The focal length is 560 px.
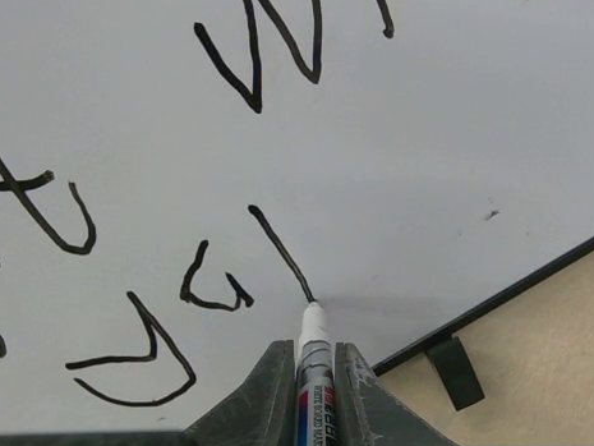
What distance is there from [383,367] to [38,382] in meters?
0.13

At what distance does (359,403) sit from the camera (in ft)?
0.32

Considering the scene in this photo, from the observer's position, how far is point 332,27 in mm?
160

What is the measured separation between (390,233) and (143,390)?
109mm

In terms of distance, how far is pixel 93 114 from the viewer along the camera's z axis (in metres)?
0.16

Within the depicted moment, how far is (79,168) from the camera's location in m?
0.17

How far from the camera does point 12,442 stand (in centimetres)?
3.4

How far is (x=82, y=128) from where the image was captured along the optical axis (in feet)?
0.53

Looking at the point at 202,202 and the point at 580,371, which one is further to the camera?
the point at 580,371

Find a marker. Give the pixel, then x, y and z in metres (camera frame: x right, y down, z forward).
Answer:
(314, 415), at (0.004, 0.038, 0.106)

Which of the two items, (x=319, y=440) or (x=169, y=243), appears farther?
(x=169, y=243)

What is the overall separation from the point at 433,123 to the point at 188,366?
0.12m

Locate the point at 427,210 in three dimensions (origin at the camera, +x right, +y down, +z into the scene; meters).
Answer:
(0.045, -0.004, 0.192)

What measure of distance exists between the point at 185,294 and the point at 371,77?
94mm

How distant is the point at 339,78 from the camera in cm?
16.7

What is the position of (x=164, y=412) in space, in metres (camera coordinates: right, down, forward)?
(-0.052, 0.074, 0.215)

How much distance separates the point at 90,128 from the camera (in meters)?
0.16

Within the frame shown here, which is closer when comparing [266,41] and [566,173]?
[266,41]
